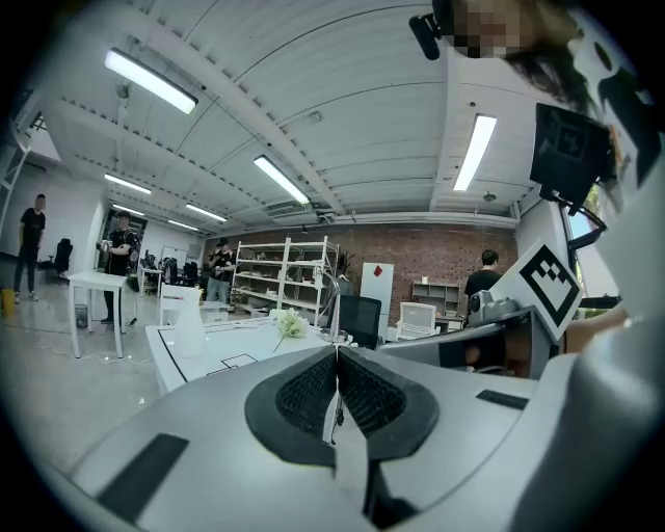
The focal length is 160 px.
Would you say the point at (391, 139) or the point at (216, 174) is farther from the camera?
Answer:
The point at (216, 174)
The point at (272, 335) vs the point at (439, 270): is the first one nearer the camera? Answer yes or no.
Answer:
Yes
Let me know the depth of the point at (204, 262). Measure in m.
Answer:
Around 5.20m
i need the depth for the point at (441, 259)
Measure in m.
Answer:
Around 2.69m
